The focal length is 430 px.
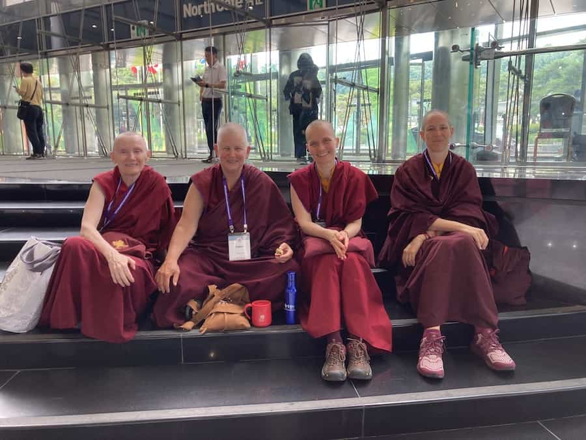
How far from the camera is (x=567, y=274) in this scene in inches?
96.3

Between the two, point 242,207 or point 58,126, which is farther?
point 58,126

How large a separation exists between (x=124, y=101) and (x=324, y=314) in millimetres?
9316

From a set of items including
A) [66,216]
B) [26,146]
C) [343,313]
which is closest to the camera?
[343,313]

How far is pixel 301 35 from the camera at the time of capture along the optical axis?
727 cm

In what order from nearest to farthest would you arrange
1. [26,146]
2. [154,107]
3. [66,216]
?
[66,216] → [154,107] → [26,146]

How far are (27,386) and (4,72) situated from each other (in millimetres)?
11710

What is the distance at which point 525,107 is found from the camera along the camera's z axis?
3.99m

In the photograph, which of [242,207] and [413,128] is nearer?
[242,207]

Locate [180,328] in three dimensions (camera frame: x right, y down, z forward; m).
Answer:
(-0.56, 0.54, 2.12)

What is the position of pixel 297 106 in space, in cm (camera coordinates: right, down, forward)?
(7, -156, 589)

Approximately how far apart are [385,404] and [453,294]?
67 centimetres

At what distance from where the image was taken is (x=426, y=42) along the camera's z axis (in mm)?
6102

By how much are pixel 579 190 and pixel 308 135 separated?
4.88 feet

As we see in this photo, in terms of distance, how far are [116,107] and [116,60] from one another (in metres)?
1.12

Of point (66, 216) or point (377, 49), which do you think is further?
point (377, 49)

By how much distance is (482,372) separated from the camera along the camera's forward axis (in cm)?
199

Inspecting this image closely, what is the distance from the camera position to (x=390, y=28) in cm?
624

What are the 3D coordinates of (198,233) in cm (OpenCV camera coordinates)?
(-54, 8, 243)

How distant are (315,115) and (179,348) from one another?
4426 mm

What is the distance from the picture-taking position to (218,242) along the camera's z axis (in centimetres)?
238

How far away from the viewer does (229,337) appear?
2092mm

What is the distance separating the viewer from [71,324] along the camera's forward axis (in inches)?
80.0
